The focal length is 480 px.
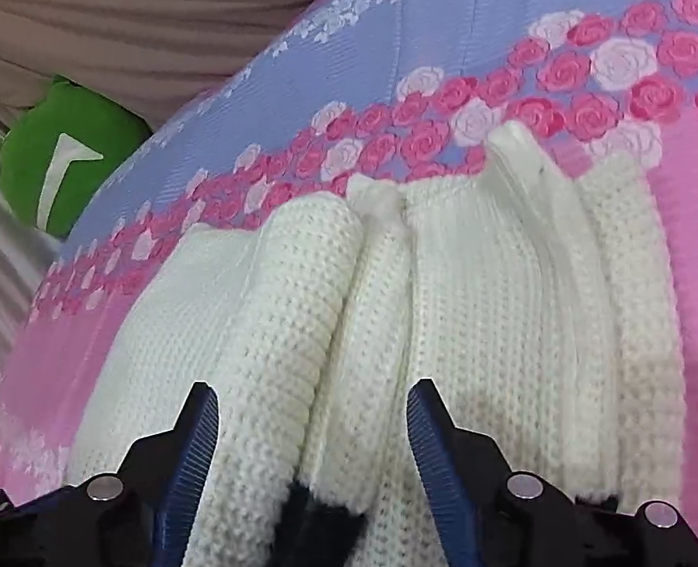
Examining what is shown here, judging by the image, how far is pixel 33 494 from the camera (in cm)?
42.9

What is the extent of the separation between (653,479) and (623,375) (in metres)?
0.032

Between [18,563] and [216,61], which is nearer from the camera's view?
[18,563]

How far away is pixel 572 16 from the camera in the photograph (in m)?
0.236

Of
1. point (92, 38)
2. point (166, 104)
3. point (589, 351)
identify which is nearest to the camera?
point (589, 351)

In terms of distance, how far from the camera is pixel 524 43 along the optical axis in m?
0.256

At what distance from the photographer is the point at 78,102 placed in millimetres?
765

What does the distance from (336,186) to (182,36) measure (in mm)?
498

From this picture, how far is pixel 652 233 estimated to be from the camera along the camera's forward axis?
0.139 m

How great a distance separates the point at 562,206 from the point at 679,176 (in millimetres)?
62

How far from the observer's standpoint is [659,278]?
0.132m

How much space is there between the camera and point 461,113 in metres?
0.266

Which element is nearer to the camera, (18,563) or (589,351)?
(18,563)

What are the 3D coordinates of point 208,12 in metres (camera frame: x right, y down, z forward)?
(-0.190, -0.381, 0.577)

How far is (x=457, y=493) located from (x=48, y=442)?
0.538 m

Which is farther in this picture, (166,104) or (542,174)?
(166,104)

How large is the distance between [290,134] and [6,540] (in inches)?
15.17

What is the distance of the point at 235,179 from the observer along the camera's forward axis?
433 mm

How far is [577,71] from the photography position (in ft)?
0.711

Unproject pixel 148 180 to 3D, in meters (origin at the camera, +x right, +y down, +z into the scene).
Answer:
(-0.263, -0.136, 0.586)

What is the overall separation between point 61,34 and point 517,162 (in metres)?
0.780

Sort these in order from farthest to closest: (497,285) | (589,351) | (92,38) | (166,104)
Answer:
(166,104), (92,38), (497,285), (589,351)

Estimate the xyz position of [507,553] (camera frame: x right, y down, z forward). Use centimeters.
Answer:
(2.7, 4.4, 6.7)
